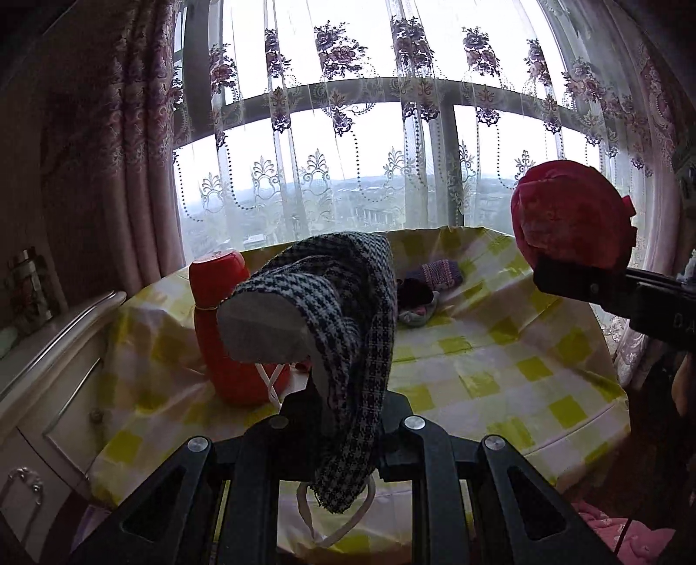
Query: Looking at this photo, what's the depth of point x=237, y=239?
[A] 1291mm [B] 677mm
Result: B
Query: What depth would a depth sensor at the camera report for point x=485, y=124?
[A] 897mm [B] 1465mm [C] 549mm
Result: C
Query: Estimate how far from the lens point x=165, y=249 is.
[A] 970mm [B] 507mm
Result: B
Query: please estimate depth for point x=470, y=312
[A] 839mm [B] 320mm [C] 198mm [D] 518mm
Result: D
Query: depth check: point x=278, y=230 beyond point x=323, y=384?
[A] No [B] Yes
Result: B
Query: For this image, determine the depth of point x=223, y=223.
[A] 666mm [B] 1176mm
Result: A
